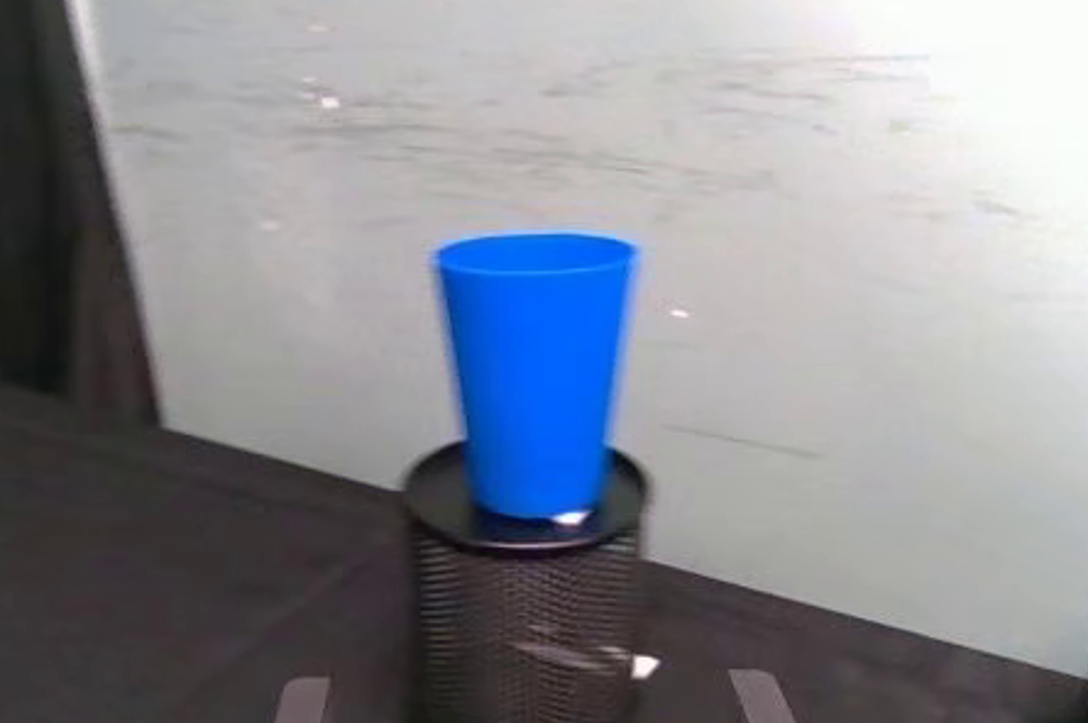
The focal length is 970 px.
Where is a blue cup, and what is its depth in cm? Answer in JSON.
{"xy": [539, 299], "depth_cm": 27.5}
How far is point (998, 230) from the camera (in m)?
0.573
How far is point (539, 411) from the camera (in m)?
0.291
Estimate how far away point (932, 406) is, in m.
0.630
